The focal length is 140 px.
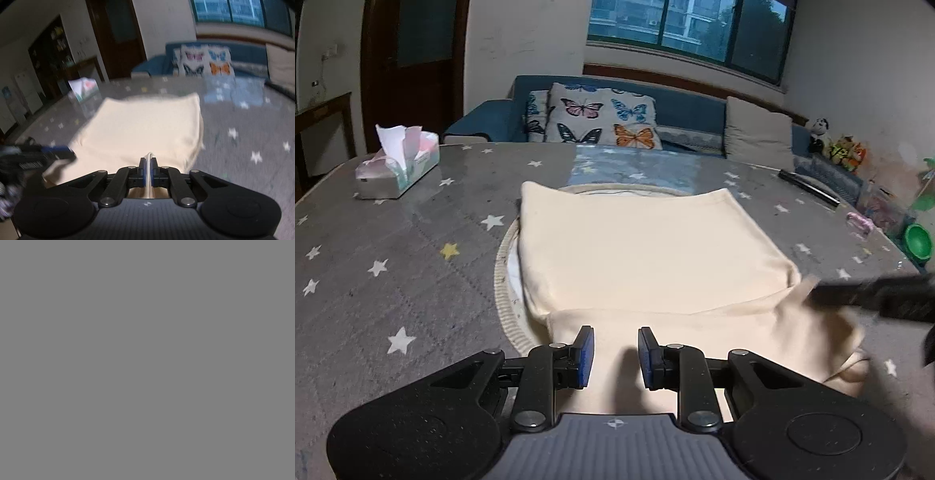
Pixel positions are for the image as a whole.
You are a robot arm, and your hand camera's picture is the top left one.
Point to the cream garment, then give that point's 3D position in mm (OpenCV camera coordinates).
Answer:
[140,129], at (-15, 3, 292)

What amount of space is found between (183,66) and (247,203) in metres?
1.495

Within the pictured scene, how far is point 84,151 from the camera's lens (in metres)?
0.256

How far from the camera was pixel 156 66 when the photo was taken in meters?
1.359

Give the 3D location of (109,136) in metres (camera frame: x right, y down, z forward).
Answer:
(-0.084, 0.019, 0.297)

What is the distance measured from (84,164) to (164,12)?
2.057 metres

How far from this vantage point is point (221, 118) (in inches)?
10.49

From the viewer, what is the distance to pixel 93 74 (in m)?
2.531

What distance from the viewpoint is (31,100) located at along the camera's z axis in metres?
2.958

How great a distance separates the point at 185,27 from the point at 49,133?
6.415 feet

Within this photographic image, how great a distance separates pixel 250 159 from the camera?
0.170 metres

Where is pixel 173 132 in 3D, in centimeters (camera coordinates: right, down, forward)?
(5.1, 0.8, 26.3)

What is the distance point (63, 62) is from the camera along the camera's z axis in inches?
84.12

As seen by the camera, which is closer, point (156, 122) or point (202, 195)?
point (202, 195)

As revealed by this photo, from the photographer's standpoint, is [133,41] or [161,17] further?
[133,41]

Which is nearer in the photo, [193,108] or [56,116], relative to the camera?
[193,108]

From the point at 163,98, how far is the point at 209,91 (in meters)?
0.142

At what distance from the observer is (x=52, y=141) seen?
1.125ft
